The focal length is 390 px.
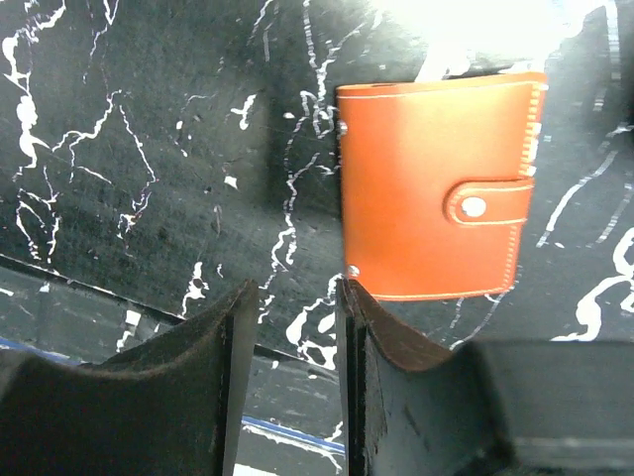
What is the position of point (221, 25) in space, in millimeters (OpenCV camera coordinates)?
(-39, -87, 156)

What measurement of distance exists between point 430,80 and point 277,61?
0.211 feet

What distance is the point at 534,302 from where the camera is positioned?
0.715 ft

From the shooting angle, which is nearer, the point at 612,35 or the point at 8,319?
the point at 612,35

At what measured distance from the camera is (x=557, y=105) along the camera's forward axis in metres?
0.165

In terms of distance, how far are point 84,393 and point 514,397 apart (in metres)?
0.043

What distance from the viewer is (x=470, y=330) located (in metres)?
0.230

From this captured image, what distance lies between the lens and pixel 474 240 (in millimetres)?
179

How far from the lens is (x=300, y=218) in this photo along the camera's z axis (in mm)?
198

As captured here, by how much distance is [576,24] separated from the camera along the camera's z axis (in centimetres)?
15.0

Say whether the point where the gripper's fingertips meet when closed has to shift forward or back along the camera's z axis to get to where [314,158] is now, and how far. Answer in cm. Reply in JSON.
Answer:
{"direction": "forward", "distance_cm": 3.3}

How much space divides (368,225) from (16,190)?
0.180 metres

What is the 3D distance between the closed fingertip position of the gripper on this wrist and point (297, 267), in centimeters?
6.4

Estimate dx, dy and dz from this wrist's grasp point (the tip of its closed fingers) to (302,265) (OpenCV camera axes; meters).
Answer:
(0.000, -0.004, 0.063)

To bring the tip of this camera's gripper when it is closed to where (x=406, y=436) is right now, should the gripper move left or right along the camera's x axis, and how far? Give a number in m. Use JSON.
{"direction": "right", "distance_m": 0.022}

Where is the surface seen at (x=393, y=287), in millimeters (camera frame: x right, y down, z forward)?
(38, 23, 197)

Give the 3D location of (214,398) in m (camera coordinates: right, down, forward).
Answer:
(-0.022, 0.033, 0.083)

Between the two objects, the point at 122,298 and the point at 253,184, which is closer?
the point at 253,184

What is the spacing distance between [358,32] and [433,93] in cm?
3.9

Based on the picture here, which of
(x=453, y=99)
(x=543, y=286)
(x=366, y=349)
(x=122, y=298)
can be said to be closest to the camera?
(x=366, y=349)

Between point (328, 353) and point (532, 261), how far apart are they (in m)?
0.129

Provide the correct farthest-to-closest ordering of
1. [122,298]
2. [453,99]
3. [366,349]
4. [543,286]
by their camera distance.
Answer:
1. [122,298]
2. [543,286]
3. [453,99]
4. [366,349]

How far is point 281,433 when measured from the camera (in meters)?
0.288

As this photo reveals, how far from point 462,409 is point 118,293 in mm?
229

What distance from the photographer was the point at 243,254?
21.0 cm

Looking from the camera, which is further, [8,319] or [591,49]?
[8,319]

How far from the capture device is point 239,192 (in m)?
0.192
